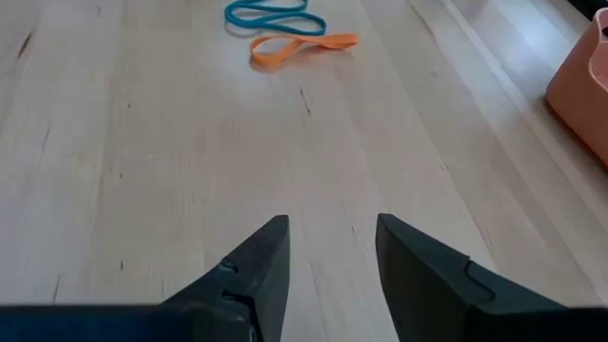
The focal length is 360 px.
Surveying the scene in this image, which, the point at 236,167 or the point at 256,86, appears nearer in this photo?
the point at 236,167

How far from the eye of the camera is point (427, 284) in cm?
7.2

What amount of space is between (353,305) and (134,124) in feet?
0.497

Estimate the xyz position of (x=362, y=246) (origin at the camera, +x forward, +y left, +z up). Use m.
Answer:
(0.180, -0.029, -0.038)

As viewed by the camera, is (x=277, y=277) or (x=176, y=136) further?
(x=176, y=136)

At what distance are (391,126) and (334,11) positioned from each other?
12.8cm

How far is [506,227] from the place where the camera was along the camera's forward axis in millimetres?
203

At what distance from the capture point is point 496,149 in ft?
0.786

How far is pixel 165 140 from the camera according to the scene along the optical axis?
0.648ft

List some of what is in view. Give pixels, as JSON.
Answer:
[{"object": "orange band", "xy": [330, 42]}]

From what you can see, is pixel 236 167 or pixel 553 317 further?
pixel 236 167

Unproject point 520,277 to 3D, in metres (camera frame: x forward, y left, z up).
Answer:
(0.184, -0.112, -0.055)

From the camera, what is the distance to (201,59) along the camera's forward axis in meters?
0.242

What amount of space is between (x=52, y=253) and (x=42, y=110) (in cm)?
8.9

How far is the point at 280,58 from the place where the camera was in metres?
0.250

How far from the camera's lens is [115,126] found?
0.646 feet

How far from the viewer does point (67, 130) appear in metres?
0.190
